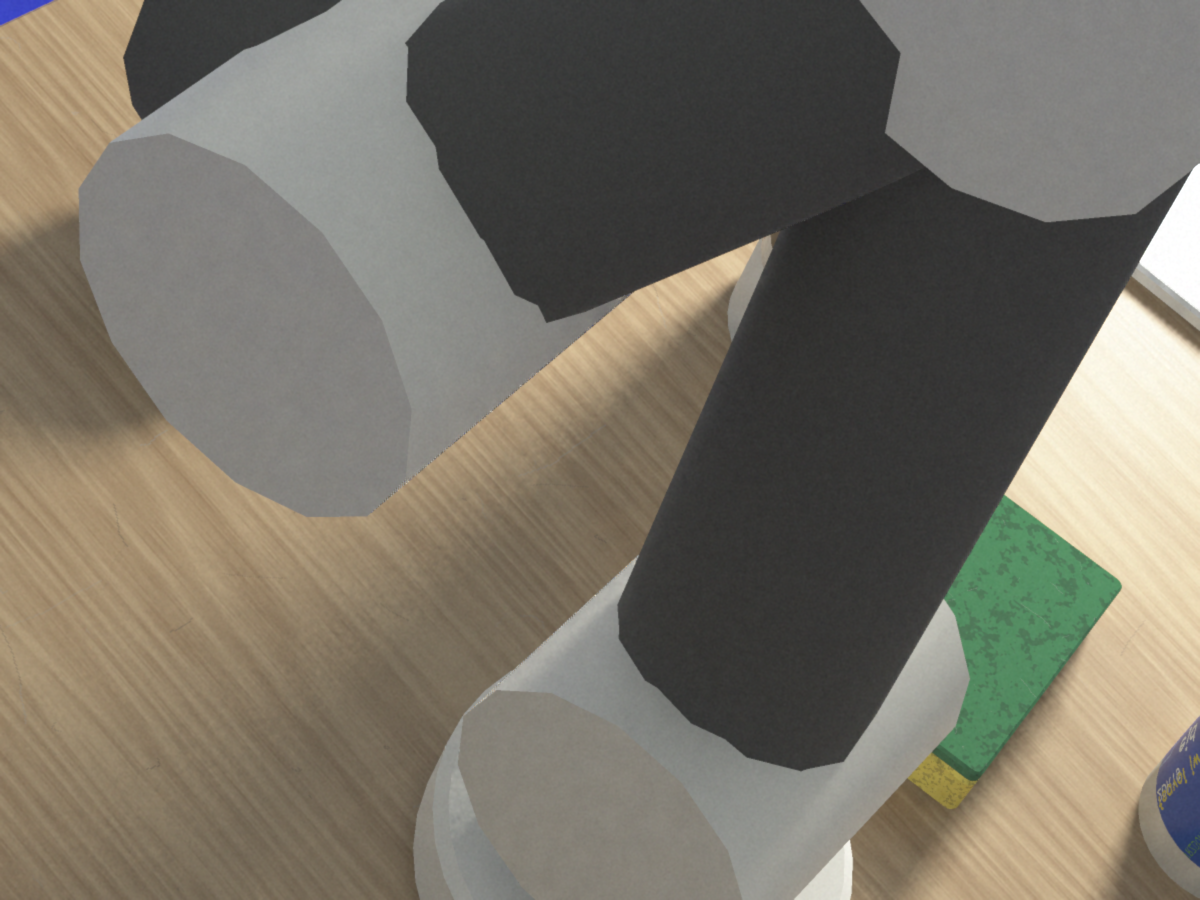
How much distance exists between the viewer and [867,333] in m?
0.749

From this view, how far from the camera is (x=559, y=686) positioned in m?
0.890

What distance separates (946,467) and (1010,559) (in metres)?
0.338

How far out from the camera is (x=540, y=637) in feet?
3.520

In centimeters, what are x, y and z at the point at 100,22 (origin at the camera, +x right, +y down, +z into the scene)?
(-18.2, -15.6, 116.9)

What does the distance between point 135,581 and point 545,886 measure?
0.609ft

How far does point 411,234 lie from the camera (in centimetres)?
71.2

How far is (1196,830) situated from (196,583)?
0.341 meters

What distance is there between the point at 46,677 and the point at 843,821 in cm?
26.4

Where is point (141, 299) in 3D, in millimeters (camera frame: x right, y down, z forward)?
(-109, -36, 760)

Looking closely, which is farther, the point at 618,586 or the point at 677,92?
the point at 618,586

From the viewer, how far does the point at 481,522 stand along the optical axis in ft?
3.583

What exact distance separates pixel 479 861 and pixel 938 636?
159mm

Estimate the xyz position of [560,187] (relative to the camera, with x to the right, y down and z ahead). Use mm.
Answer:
(-9, -58, 710)

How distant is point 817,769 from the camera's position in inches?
35.50

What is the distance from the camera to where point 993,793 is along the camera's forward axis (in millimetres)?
1088

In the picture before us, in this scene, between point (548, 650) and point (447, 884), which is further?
point (447, 884)

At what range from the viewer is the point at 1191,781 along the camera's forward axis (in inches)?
41.85

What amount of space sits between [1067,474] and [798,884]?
30.5cm

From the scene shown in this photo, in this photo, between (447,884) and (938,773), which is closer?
(447,884)

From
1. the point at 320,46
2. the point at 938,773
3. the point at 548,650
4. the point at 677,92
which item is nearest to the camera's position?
the point at 677,92

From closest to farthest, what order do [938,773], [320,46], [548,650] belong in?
[320,46] → [548,650] → [938,773]

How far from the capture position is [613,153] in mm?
702
